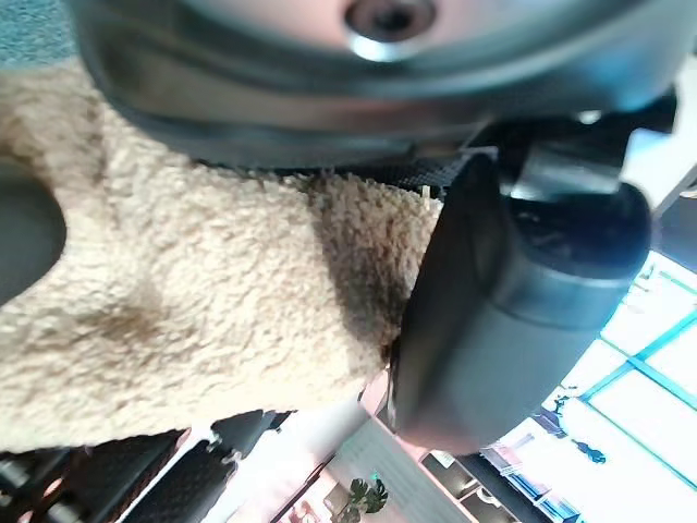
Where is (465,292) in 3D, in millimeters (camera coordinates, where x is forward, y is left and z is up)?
(61, -19, -3)

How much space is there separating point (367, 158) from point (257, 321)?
0.046m

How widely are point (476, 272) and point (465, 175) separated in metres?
0.018

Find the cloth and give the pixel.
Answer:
[197, 316]

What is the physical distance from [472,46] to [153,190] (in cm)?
6.8

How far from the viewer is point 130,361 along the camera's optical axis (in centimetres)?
7.6

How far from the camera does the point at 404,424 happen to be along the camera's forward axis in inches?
3.30

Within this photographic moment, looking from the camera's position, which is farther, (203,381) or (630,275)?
(203,381)

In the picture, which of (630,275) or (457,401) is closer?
(630,275)

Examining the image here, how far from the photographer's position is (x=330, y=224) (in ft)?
0.266

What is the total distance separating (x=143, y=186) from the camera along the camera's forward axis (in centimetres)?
7.2

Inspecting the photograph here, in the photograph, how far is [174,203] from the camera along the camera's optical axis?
0.239ft

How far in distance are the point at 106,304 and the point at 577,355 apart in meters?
0.100

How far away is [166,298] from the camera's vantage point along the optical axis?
0.077 m

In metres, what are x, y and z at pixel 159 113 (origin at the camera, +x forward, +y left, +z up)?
(0.055, 0.034, 0.027)

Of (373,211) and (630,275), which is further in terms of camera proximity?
(373,211)

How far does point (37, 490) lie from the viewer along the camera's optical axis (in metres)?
0.096

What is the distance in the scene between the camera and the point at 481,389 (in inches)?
2.72
